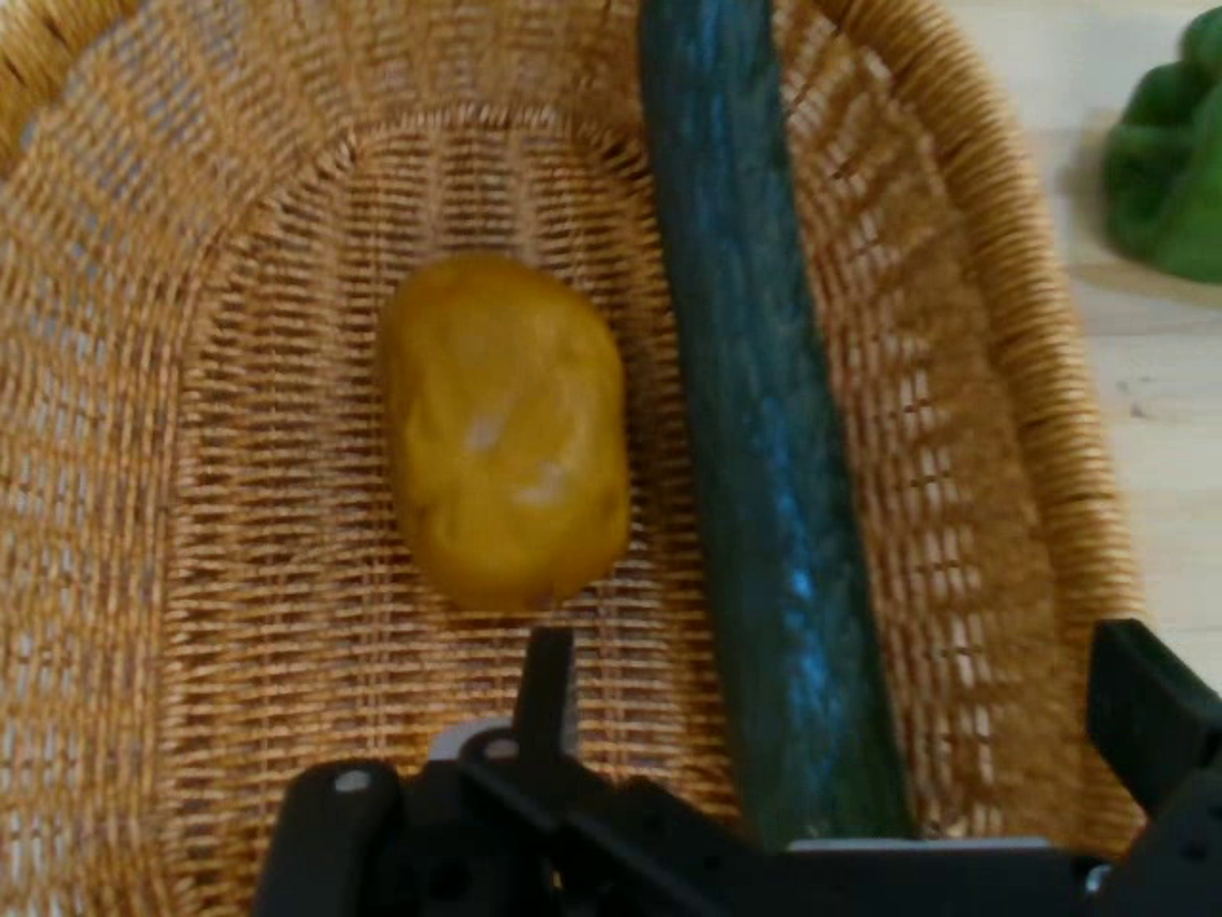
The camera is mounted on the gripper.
Trading the positions of the yellow-brown potato and the long dark cucumber, which of them, the long dark cucumber or the yellow-brown potato, moves to the left?
The long dark cucumber

To put a marker next to the yellow-brown potato on the side nearest the long dark cucumber, should it go on the left or right of the yellow-brown potato in the photo?
Right

